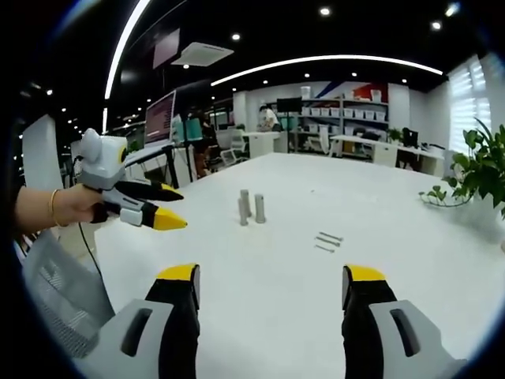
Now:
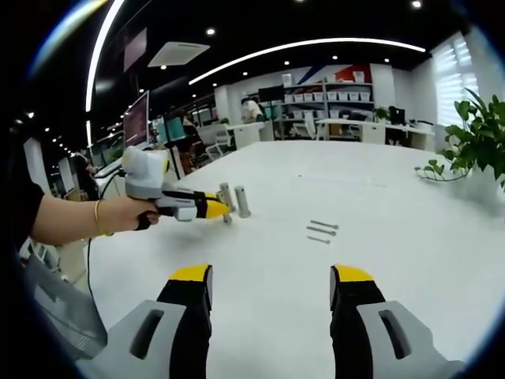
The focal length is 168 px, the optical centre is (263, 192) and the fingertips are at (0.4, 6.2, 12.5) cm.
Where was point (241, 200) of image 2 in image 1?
[258, 207]
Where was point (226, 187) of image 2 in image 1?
[246, 194]
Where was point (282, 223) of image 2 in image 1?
[293, 231]
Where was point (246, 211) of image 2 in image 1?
[262, 217]
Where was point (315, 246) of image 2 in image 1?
[321, 255]
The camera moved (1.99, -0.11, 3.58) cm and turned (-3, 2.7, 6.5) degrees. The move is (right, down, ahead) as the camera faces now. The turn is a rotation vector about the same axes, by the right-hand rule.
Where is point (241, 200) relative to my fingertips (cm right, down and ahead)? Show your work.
Same point in image 1: (258, 207)
Lens distortion: too large to triangulate
Depth by eye ≈ 32.6 cm
Right of the camera ≈ -4.3 cm
Down from the camera ≈ 1.7 cm
From the fingertips = (right, down, depth) − fingertips = (-4.3, 1.7, 32.6) − (0.4, 6.2, 12.5) = (-4.7, -4.5, 20.1) cm
If I closed now, would that point be between the fingertips? no
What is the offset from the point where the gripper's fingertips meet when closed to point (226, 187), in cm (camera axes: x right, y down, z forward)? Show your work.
Same point in image 1: (246, 194)
Lens distortion: small
Corrected for the turn = (246, 194) rotated by (3, -2.7, -6.5) degrees = (238, 188)
Disparity in x = 238 − 226 = 12 px
Pixels from centre = 238 − 263 = -25 px
Depth = (focal length × move right − pixels from centre × move ahead) ÷ disparity = (168 × 1.99 − (-25) × 3.58) ÷ 12 = (334.32 − (-89.5)) ÷ 12 = 423.82 ÷ 12 = 35.3 cm
Right of the camera = (x − centre x) × depth ÷ focal length = (226 − 263) × 35.3 ÷ 168 = -7.8 cm
Down from the camera = (y − centre y) × depth ÷ focal length = (187 − 192) × 35.3 ÷ 168 = -1.1 cm
From the fingertips = (right, down, depth) − fingertips = (-7.8, -1.1, 35.3) − (0.4, 6.2, 12.5) = (-8.2, -7.3, 22.8) cm
If I closed now, would that point be between the fingertips? no
